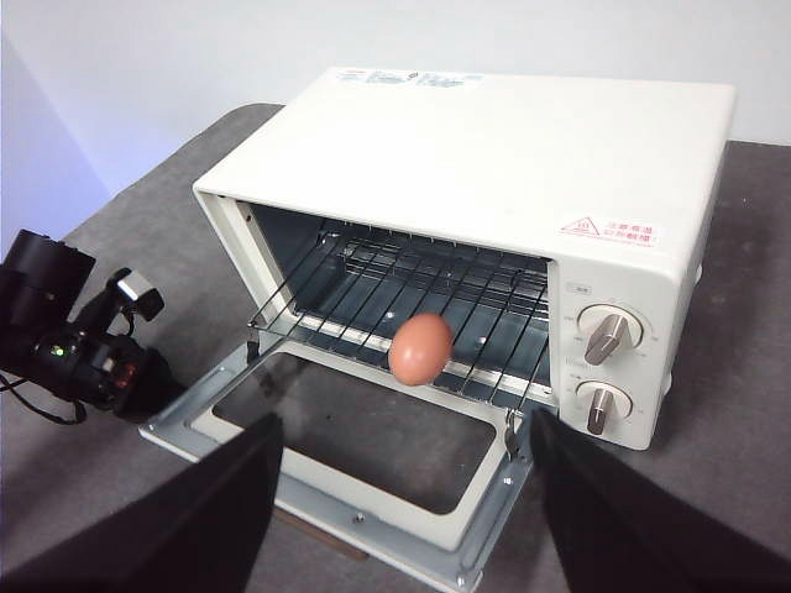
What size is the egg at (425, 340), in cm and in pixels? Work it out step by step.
Real span ≈ 5.9 cm
Edges: (400, 382), (440, 316)
Span in the image = sqrt((440 - 400)^2 + (382 - 316)^2) = 77 px
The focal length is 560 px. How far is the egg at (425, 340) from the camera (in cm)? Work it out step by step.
Depth = focal length * real span / span in the image = 560 * 5.9 / 77 = 42.9 cm
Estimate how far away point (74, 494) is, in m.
0.504
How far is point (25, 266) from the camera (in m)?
0.453
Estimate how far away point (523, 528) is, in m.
0.409
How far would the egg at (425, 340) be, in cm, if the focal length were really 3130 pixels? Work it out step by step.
Depth = focal length * real span / span in the image = 3130 * 5.9 / 77 = 239.8 cm
